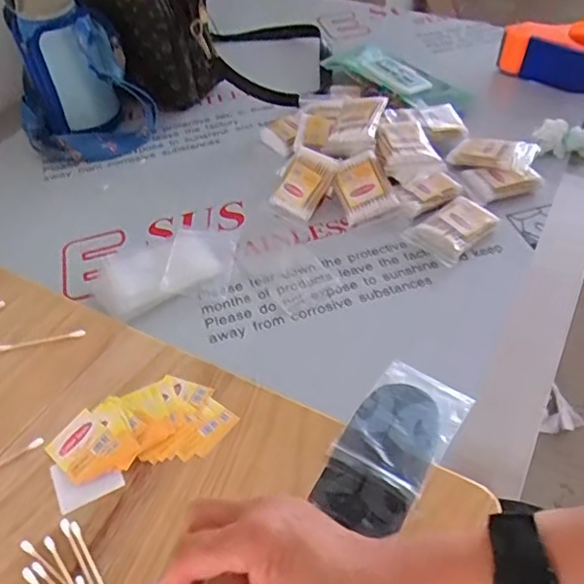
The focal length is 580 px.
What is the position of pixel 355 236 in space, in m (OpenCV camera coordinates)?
(0.068, -0.059, 0.618)

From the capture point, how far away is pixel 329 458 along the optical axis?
0.40 meters

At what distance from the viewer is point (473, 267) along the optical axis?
1.946 feet

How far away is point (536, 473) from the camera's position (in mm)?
915

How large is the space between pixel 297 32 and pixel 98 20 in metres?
0.32

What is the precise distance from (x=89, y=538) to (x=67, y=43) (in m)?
0.56

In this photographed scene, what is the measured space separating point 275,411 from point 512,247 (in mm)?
330

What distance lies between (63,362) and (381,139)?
42.0 centimetres

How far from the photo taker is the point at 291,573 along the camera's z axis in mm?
284

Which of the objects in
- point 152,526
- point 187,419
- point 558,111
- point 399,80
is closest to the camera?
point 152,526

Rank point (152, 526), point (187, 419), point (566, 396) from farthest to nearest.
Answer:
point (566, 396) > point (187, 419) > point (152, 526)

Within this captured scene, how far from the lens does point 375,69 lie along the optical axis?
2.657 feet

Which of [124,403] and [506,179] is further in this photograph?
[506,179]

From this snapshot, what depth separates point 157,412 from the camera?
16.59 inches

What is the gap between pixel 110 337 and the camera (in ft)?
1.58

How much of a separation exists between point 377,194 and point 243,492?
368mm

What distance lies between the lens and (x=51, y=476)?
39.8 centimetres

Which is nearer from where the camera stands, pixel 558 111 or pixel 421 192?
pixel 421 192

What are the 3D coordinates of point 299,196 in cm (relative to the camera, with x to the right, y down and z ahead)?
(0.9, -10.6, 64.1)

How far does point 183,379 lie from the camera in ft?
1.48

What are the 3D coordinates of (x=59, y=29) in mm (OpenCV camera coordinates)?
(-269, -304, 668)

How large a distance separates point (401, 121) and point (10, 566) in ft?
1.90

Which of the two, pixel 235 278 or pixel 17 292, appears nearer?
pixel 17 292
